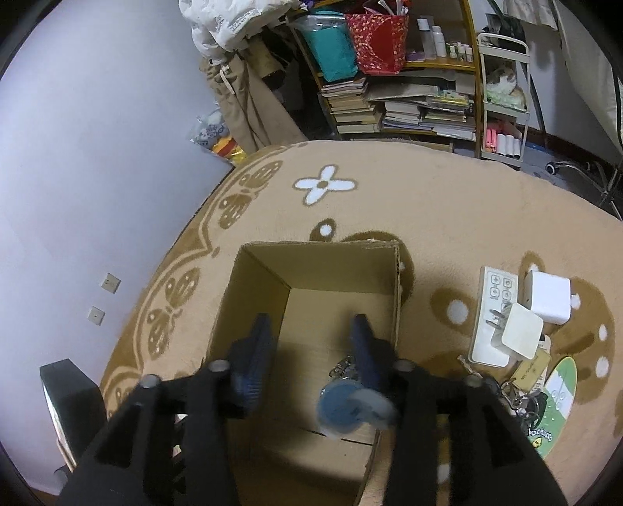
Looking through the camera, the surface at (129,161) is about 81.2 centimeters away.
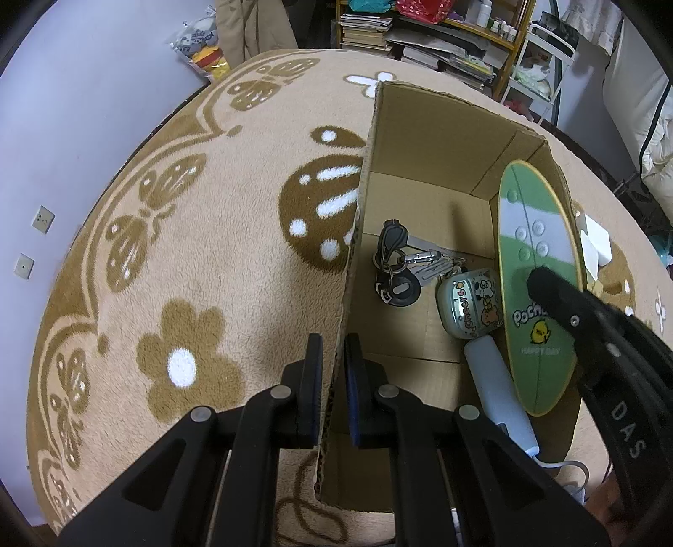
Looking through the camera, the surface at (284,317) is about 20.2 centimeters away.
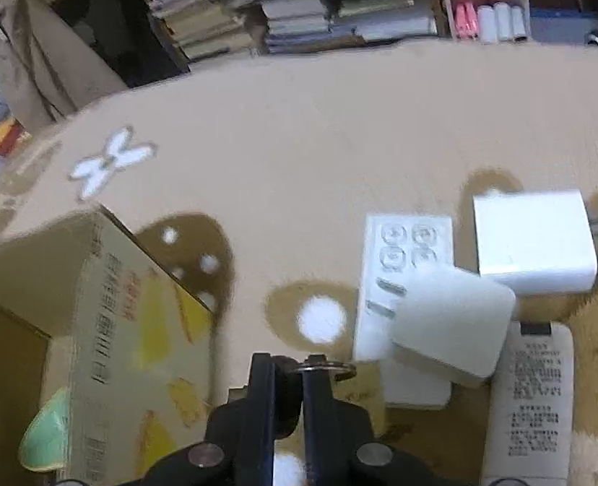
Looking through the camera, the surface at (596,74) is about 27.5 centimeters away.
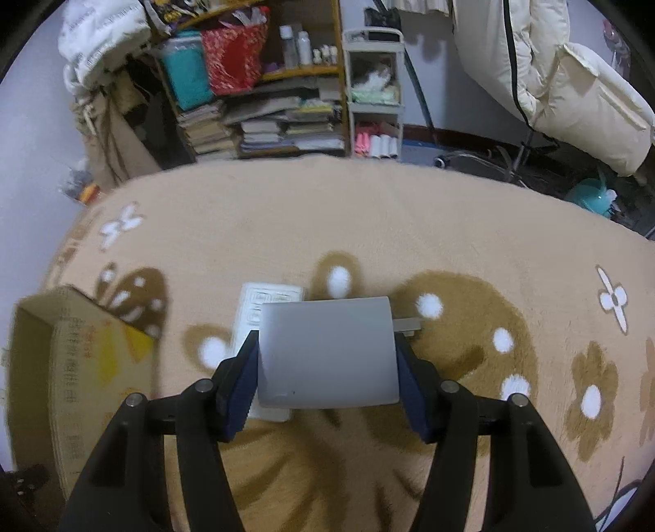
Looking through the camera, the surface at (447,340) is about 17.4 centimeters away.
